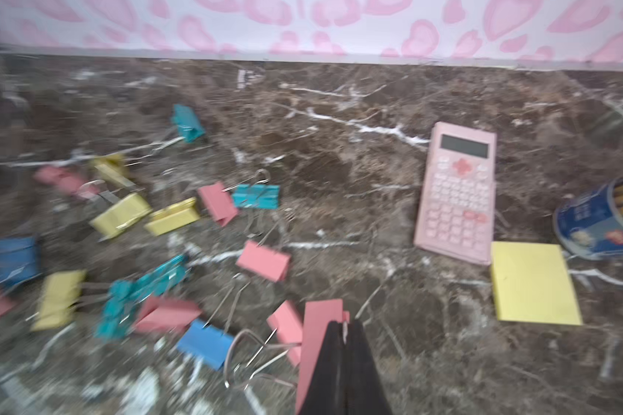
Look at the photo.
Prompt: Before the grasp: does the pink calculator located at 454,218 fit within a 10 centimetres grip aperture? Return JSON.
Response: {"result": true}

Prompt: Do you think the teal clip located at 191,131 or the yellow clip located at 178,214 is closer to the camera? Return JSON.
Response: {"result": "yellow clip"}

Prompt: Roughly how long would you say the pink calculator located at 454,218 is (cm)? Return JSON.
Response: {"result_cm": 16.3}

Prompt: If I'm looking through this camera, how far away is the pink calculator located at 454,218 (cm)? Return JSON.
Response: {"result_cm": 28.3}

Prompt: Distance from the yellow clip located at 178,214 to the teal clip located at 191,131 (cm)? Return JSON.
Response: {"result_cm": 11.8}

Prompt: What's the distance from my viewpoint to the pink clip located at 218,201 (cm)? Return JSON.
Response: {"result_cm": 30.3}

